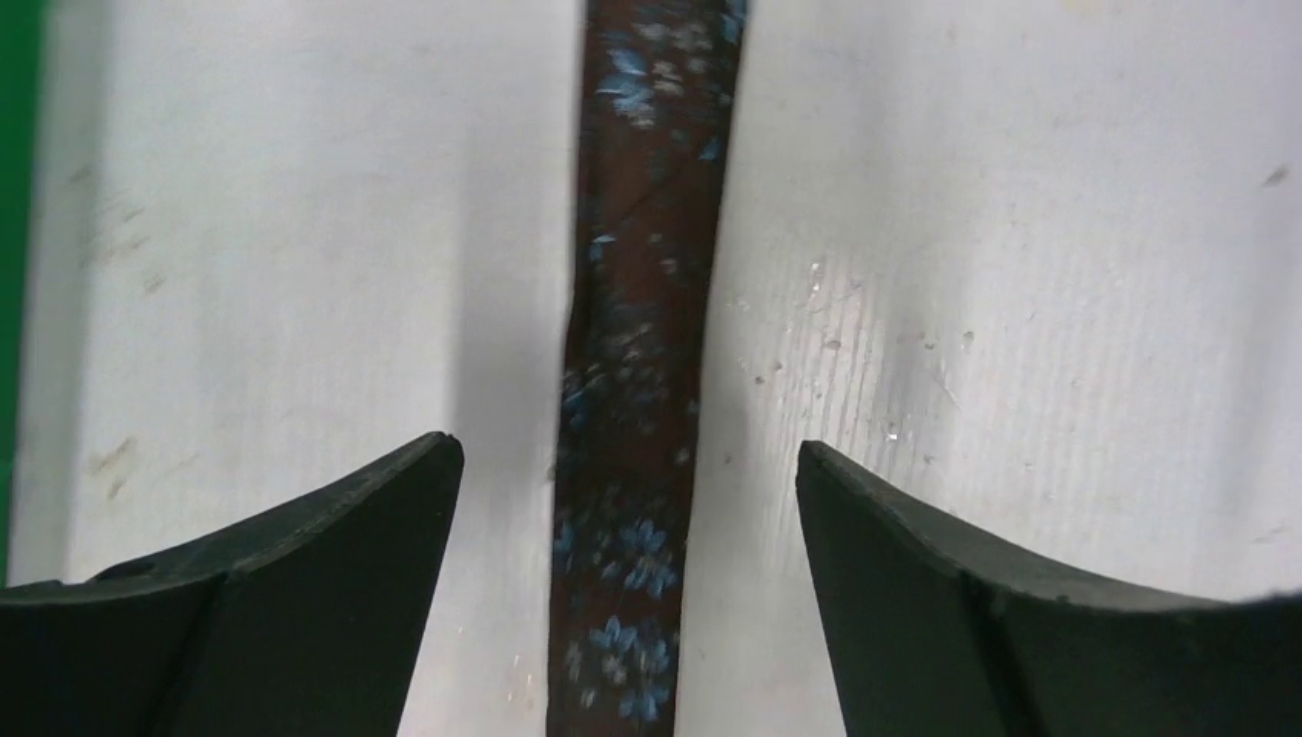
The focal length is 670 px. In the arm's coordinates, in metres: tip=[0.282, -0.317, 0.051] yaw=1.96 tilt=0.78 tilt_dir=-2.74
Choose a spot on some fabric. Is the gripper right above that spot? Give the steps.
Fabric: pixel (662, 45)
Where the gripper would land: (630, 427)
Gap right in the picture ≈ 0.007 m
Gap up in the picture ≈ 0.100 m
Picture right, in the arm's axes = (cos(yaw), sin(yaw)) = (cos(1.96), sin(1.96)) = (-0.379, 0.925)
Picture up, in the arm's axes = (-sin(yaw), cos(yaw)) = (-0.925, -0.379)
Move = gap right * picture right + gap up * picture up = 0.007 * (-0.379, 0.925) + 0.100 * (-0.925, -0.379) = (-0.095, -0.031) m
New position = tip + move = (0.282, -0.317) + (-0.095, -0.031) = (0.187, -0.348) m
Length of the move = sqrt((-0.095)^2 + (-0.031)^2) = 0.100 m
Lined up (within 0.02 m)? 0.100 >= 0.02, so no
